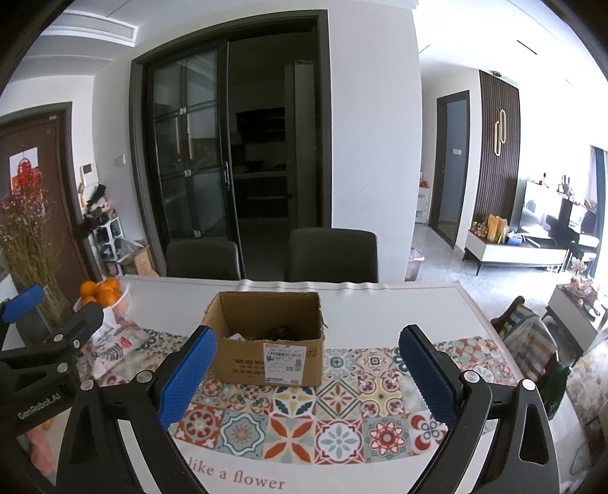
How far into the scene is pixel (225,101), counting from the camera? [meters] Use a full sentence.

Seen from the camera, pixel (225,101) lies at a depth of 1.29 m.

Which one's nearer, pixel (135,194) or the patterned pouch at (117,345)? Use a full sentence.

Of pixel (135,194) and the patterned pouch at (117,345), nearest the camera position is the patterned pouch at (117,345).

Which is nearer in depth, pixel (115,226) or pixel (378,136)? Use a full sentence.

Of pixel (115,226) and pixel (378,136), the one in front from the camera's view is pixel (378,136).

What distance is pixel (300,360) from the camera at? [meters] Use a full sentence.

Pixel (300,360) has a depth from the camera of 0.40 m.

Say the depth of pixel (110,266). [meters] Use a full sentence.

Pixel (110,266) is at a depth of 1.59 m.

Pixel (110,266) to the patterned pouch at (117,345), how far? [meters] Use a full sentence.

Pixel (110,266) and the patterned pouch at (117,345) are 1.74 m apart.

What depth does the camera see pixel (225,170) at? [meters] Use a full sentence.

Pixel (225,170) appears at a camera distance of 1.53 m.

